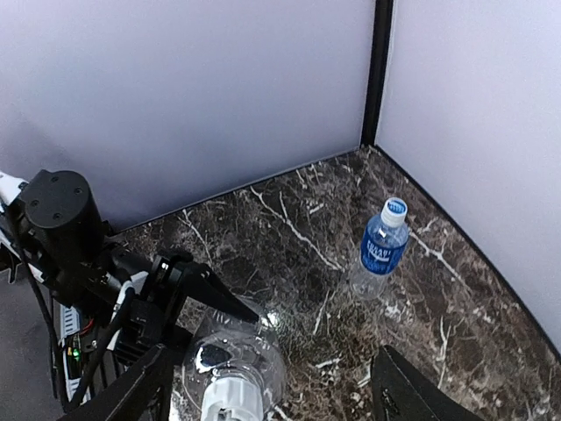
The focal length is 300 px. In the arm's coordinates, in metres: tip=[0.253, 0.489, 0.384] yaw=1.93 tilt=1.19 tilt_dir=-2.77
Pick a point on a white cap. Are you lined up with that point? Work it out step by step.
White cap: pixel (231, 403)
Going straight down, the gripper lands at: (283, 419)
Gap right in the picture ≈ -0.023 m
Gap up in the picture ≈ -0.010 m (measured parallel to the ground, though from here the point appears above the landing spot)
Picture right, in the arm's axes = (cos(yaw), sin(yaw)) = (cos(1.93), sin(1.93)) = (-0.352, 0.936)
Picture up, in the arm's axes = (-sin(yaw), cos(yaw)) = (-0.936, -0.352)
Move = gap right · picture right + gap up · picture up = -0.023 · (-0.352, 0.936) + (-0.010) · (-0.936, -0.352) = (0.017, -0.018) m
Target = tip + move = (0.253, 0.489) + (0.017, -0.018) = (0.270, 0.471) m
Distance to move = √(0.017² + (-0.018)²) = 0.025 m
Lined up (within 0.02 m)? 0.025 ≥ 0.02, so no
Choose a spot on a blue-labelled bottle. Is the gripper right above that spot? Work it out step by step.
Blue-labelled bottle: pixel (383, 246)
Going straight down, the gripper lands at: (283, 419)
Gap right in the picture ≈ 0.135 m
Gap up in the picture ≈ 0.194 m
Picture right, in the arm's axes = (cos(yaw), sin(yaw)) = (cos(1.93), sin(1.93)) = (-0.352, 0.936)
Picture up, in the arm's axes = (-sin(yaw), cos(yaw)) = (-0.936, -0.352)
Move = gap right · picture right + gap up · picture up = 0.135 · (-0.352, 0.936) + 0.194 · (-0.936, -0.352) = (-0.229, 0.058) m
Target = tip + move = (0.253, 0.489) + (-0.229, 0.058) = (0.024, 0.547) m
Distance to move = √((-0.229)² + 0.058²) = 0.236 m
Lined up (within 0.02 m)? 0.236 ≥ 0.02, so no
